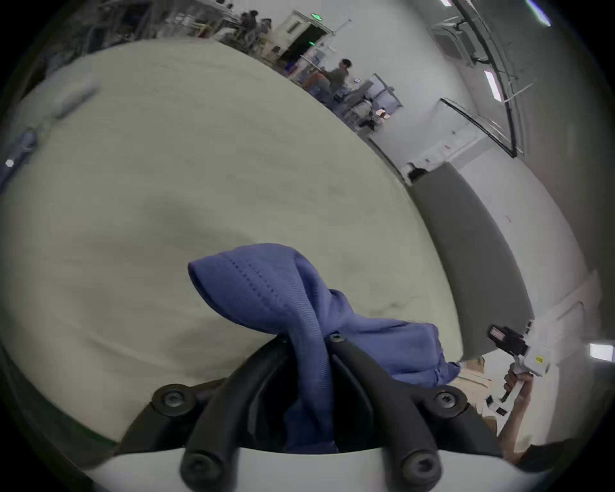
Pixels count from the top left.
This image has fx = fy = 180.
Q1. which one closer to camera, pixel (173,230) or pixel (369,134)?
A) pixel (369,134) B) pixel (173,230)
A1. B)

Q2. Let me know the depth of pixel (403,261).
A) 50.0 centimetres B) 27.9 centimetres
A2. A)

Q3. Figure out the depth difference between pixel (388,188) and the closer pixel (343,202)
A) 47.2 centimetres B) 10.3 centimetres C) 4.8 centimetres D) 22.1 centimetres
A3. A)

Q4. Depth reading at pixel (204,249)?
A) 15.7 centimetres B) 29.9 centimetres
A4. A)

Q5. Where along the depth axis is pixel (396,110), counting from the camera?
A) 511.5 centimetres B) 966.2 centimetres
A5. A)

Q6. how far apart pixel (396,110) and pixel (369,134)
A) 156.2 centimetres B) 471.1 centimetres C) 271.3 centimetres
A6. A)

